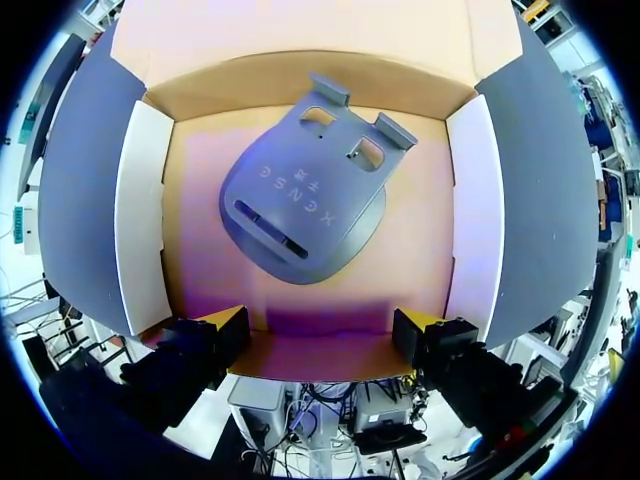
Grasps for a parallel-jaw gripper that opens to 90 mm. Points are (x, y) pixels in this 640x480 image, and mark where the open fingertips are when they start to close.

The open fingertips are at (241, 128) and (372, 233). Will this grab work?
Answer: Yes

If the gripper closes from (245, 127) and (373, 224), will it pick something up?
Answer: Yes

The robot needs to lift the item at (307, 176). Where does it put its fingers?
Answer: [[264, 119], [368, 247]]

